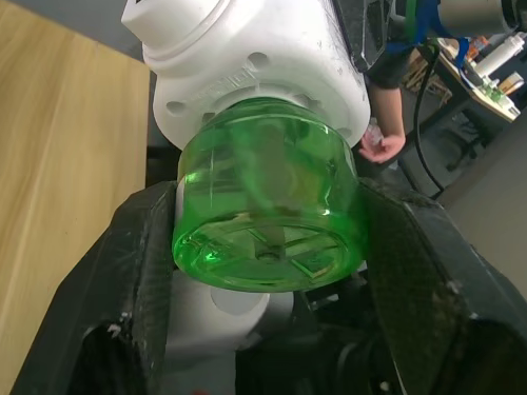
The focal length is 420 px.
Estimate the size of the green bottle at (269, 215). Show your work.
Real size ≈ 4.9 cm
Edges: (269, 99), (269, 291)
Size in pixels = 291 − 99 = 192 px
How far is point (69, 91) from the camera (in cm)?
45.5
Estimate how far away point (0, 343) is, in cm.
27.2
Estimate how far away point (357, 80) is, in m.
0.109
